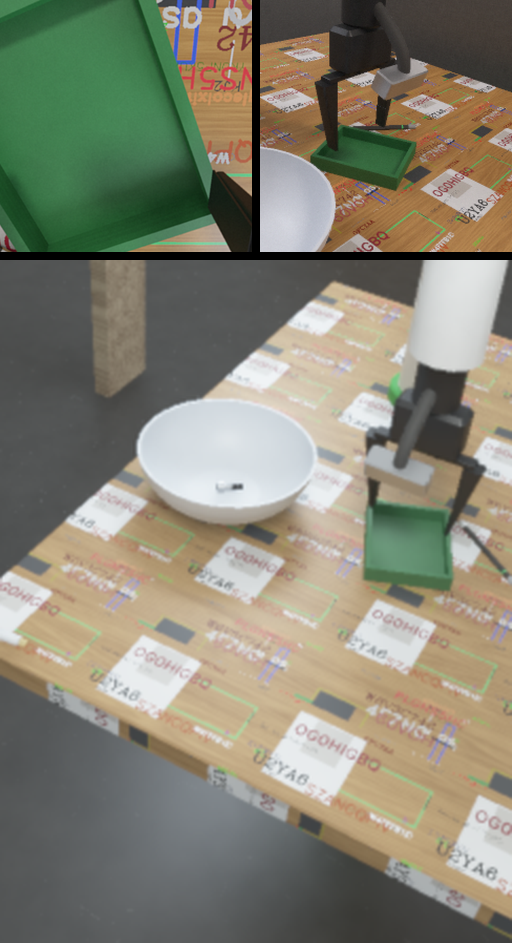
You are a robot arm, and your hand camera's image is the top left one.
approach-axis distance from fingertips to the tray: 32 millimeters.
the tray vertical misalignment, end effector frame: 16 millimeters up.
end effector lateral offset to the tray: 9 millimeters to the left.
